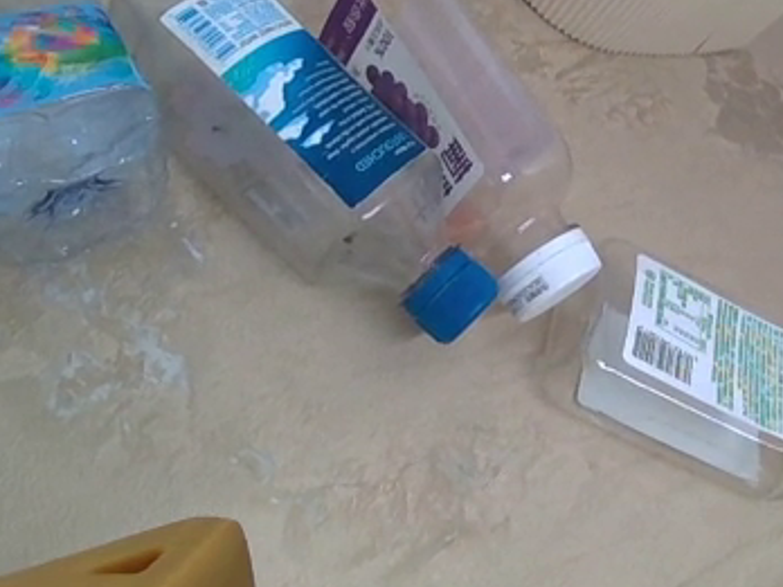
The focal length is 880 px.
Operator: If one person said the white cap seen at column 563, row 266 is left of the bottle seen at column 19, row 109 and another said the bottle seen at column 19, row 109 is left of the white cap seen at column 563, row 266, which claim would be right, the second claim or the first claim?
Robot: the second claim
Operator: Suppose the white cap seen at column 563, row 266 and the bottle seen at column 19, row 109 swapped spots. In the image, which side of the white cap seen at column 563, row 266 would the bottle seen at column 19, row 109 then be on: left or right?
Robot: right
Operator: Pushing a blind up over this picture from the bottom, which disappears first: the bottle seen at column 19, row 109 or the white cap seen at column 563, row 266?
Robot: the white cap
